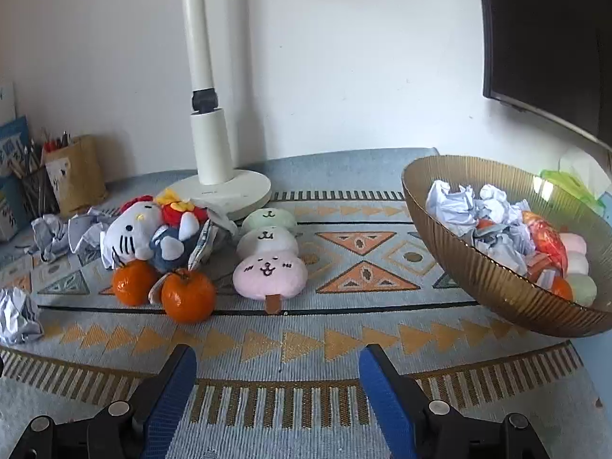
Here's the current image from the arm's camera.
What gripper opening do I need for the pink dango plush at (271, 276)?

About 4.8 centimetres.

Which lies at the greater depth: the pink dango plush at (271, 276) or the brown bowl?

Probably the pink dango plush.

